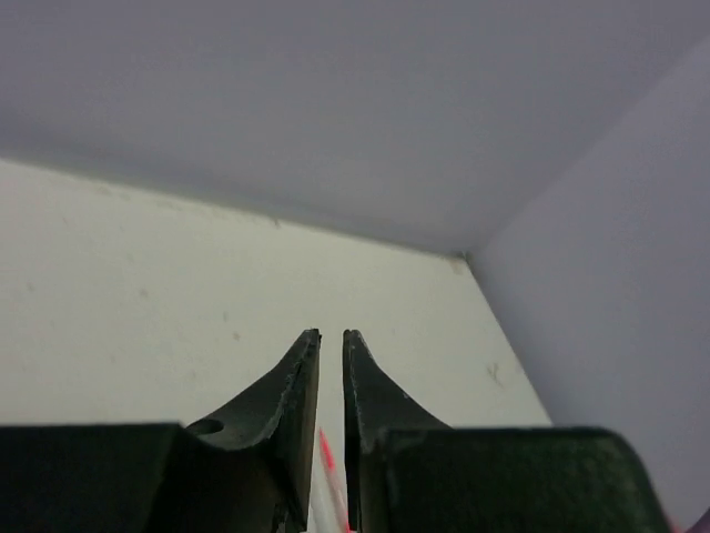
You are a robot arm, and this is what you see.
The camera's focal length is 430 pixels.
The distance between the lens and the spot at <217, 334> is 45.8 cm.
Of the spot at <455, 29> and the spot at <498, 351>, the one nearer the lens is the spot at <455, 29>.
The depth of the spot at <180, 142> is 56.8 cm.
